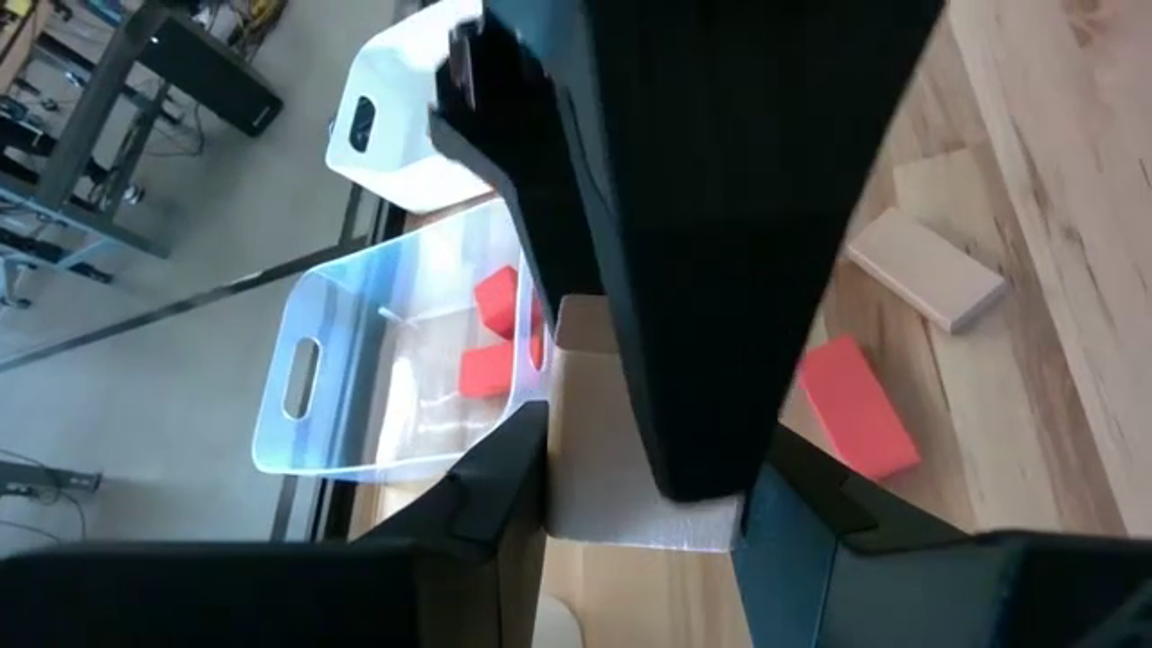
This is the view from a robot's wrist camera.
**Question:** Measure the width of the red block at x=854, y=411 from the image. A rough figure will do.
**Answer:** 1 inch

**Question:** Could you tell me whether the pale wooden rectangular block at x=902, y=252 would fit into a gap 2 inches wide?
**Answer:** Yes

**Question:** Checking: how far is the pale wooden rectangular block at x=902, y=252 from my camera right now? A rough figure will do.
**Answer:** 11 inches

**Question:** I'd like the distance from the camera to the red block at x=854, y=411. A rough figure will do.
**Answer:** 10 inches

